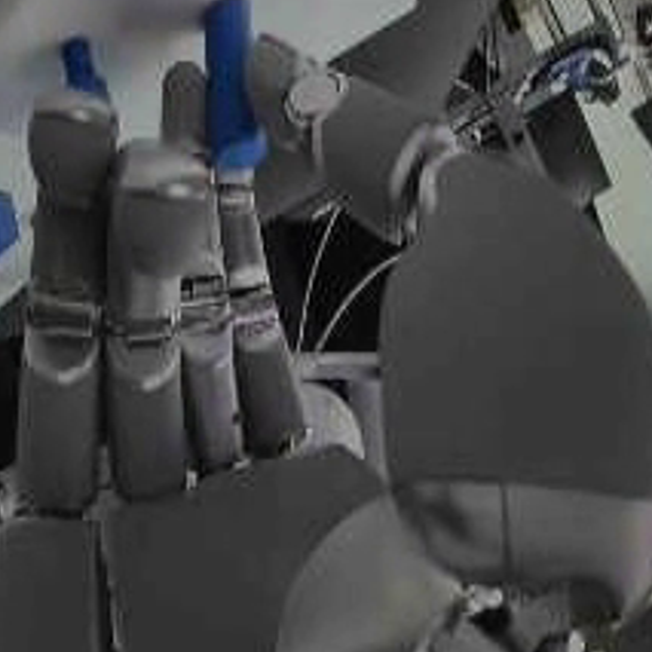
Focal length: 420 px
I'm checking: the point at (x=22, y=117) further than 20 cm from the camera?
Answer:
no
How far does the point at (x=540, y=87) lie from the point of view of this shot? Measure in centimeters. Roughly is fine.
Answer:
114 cm
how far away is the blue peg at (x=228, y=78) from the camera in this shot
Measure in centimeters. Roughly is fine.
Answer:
11 cm
